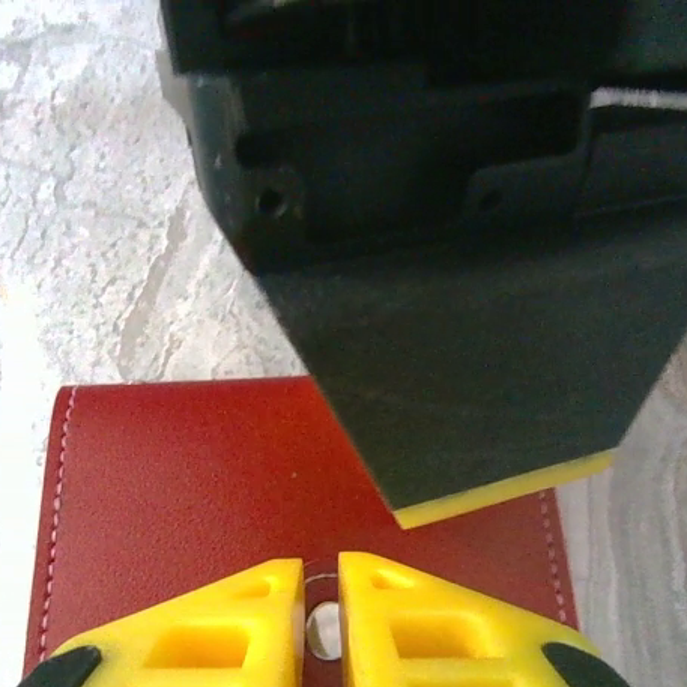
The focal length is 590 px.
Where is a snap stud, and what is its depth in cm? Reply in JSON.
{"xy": [322, 629], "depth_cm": 11.1}
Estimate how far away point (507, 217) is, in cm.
6.9
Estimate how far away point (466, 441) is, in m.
0.077
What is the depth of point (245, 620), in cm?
7.1
